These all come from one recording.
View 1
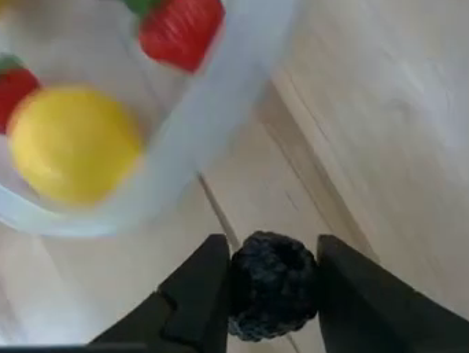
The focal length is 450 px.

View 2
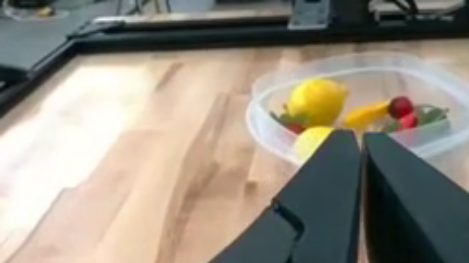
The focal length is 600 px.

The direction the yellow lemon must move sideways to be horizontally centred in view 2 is left.
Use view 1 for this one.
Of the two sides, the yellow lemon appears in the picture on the left.
